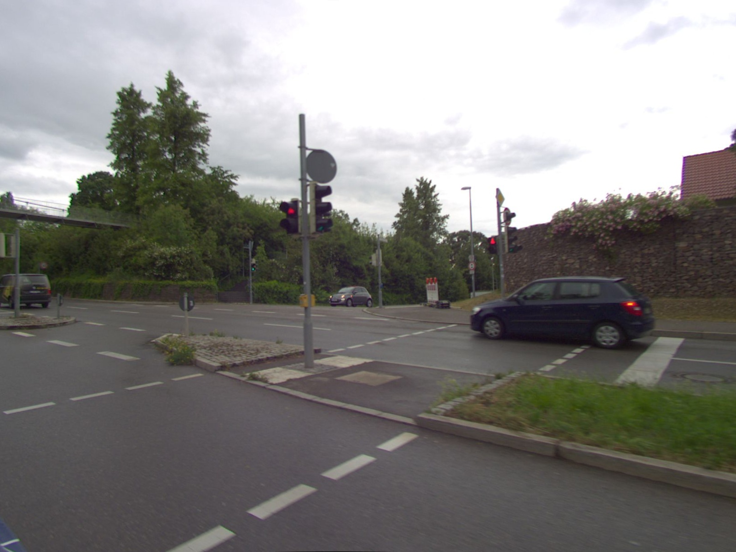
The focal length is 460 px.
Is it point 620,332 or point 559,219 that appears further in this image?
point 559,219

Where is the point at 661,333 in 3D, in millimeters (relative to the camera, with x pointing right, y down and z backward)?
(5617, 1069, -9240)

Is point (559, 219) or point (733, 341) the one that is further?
point (559, 219)

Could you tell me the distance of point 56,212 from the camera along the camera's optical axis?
38192 mm

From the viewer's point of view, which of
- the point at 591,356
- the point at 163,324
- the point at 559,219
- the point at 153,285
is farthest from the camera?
the point at 153,285

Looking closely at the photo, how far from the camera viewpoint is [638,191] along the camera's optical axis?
1836 cm

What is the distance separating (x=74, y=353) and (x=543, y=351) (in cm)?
974

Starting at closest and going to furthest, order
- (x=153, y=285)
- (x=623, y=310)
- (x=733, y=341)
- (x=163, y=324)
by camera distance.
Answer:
(x=623, y=310)
(x=733, y=341)
(x=163, y=324)
(x=153, y=285)

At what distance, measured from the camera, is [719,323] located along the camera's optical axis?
13.0 meters

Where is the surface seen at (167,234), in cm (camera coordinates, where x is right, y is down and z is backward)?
(-1538, -308, -3416)

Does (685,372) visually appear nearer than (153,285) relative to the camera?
Yes

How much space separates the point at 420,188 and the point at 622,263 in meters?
40.3

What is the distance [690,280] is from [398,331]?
10464 millimetres

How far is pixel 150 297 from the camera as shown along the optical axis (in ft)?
99.1

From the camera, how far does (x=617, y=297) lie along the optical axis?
424 inches

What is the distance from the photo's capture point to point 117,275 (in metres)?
32.0

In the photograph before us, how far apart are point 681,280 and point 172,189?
36.2 meters

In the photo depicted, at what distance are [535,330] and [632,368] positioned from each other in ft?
9.44

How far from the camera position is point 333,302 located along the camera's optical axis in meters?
32.2

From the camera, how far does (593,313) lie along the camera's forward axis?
9860 millimetres

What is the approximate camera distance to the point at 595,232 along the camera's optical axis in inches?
703

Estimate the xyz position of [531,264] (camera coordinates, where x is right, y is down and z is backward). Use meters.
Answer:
(6.79, -0.46, -19.74)

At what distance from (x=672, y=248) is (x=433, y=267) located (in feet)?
108
